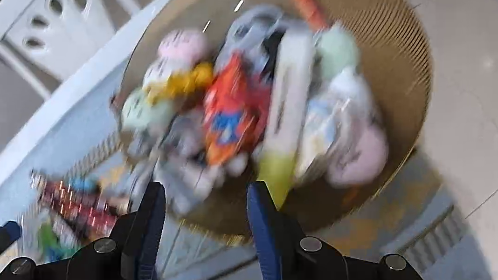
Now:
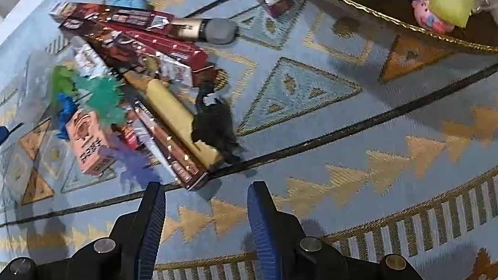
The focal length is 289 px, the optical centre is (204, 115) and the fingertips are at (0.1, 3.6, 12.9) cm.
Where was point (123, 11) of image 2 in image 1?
[78, 194]
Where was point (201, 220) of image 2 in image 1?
out of view
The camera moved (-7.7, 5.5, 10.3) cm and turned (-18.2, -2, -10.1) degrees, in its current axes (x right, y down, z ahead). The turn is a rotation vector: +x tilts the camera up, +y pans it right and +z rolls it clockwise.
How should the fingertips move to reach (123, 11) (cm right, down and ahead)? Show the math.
Same point in image 1: (78, 194)
Lens distortion: too large to triangulate
Depth by eye ≈ 23.8 cm
Right of the camera ≈ -7.2 cm
Down from the camera ≈ -9.3 cm
From the fingertips = (right, down, depth) - fingertips = (-7.2, -9.3, 23.8) - (0.1, 3.6, 12.9) = (-7.3, -12.9, 10.9) cm
Would closing now pinch that exact spot? no
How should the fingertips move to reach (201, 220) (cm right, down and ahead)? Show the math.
Same point in image 1: out of view, so can't triangulate
Depth by eye ≈ 19.4 cm
Right of the camera ≈ -0.2 cm
Down from the camera ≈ 7.3 cm
From the fingertips = (right, down, depth) - fingertips = (-0.2, 7.3, 19.4) - (0.1, 3.6, 12.9) = (-0.3, 3.7, 6.5) cm
Would closing now pinch that exact spot? no
